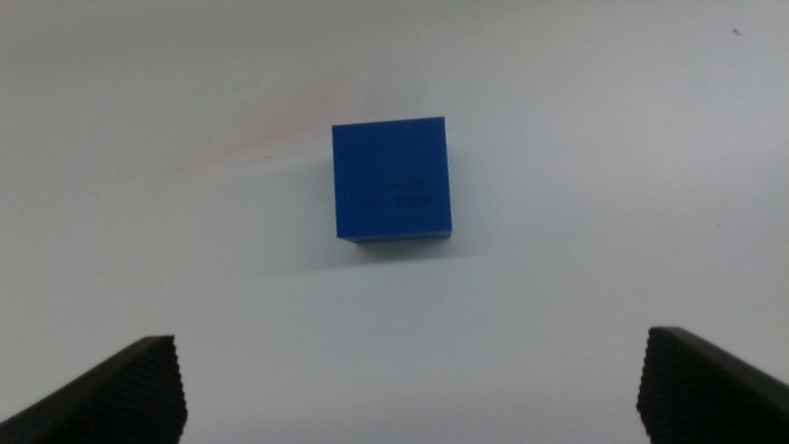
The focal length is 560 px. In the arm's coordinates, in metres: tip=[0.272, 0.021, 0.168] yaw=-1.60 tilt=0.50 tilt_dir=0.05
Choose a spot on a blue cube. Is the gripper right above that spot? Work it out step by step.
Blue cube: pixel (390, 153)
Going straight down, the gripper lands at: (420, 336)
Offset right in the image ~ -0.012 m
Offset up in the image ~ 0.080 m
Image right, in the arm's axes = (cos(yaw), sin(yaw)) = (cos(-1.60), sin(-1.60)) = (-0.029, -1.000)
Image up, in the arm's axes = (-sin(yaw), cos(yaw)) = (1.000, -0.029)
Move = offset right * image right + offset up * image up = -0.012 * (-0.029, -1.000) + 0.080 * (1.000, -0.029) = (0.080, 0.010) m
New position = tip + move = (0.272, 0.021) + (0.080, 0.010) = (0.352, 0.031) m
Length of the move = sqrt(0.080**2 + 0.010**2) = 0.081 m
Lined up (within 0.02 m)? 0.081 >= 0.02, so no
